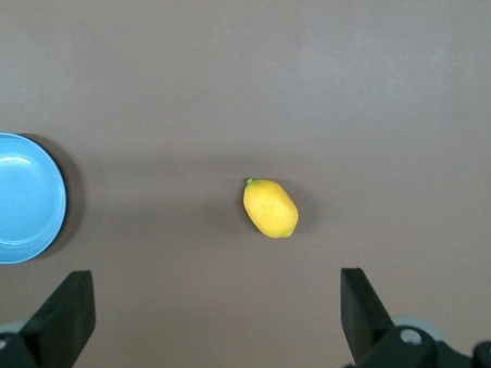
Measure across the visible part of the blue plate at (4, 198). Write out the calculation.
True span: about 19.6 cm
Edges: (4, 134), (4, 264)
Span in the image = 264 - 134 = 130 px
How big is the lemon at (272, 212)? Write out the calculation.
True span: about 9.1 cm
Edges: (250, 179), (288, 236)
Span in the image = sqrt((288 - 250)^2 + (236 - 179)^2) = 69 px
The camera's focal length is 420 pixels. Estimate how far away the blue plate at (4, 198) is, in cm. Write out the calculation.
Depth = focal length * true span / span in the image = 420 * 19.6 / 130 = 63.3 cm
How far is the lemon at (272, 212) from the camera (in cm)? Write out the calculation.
Depth = focal length * true span / span in the image = 420 * 9.1 / 69 = 55.4 cm
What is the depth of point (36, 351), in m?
0.110
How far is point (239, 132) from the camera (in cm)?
60.7
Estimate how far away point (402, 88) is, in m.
0.581
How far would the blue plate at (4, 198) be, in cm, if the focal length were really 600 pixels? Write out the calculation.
Depth = focal length * true span / span in the image = 600 * 19.6 / 130 = 90.5 cm
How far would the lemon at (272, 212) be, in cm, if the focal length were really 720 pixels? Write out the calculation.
Depth = focal length * true span / span in the image = 720 * 9.1 / 69 = 95.0 cm
